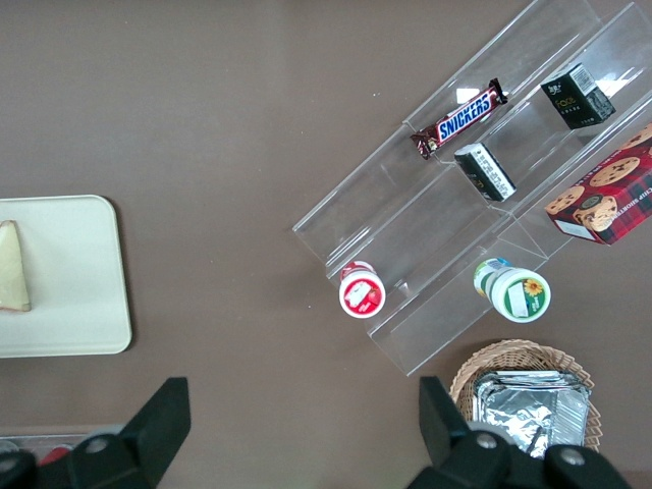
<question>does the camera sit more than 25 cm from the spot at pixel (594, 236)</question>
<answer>yep</answer>
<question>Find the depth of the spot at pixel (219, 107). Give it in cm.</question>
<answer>Estimated at 60.0 cm.</answer>
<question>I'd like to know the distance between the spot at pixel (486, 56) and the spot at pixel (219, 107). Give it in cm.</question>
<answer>~39.2 cm</answer>
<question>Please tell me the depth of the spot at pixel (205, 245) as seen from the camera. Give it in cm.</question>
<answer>Approximately 63.6 cm.</answer>
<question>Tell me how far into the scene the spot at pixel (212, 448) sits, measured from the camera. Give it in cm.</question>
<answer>I'd say 68.9 cm.</answer>
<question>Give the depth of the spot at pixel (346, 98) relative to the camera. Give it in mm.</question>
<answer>It's 596 mm away.</answer>
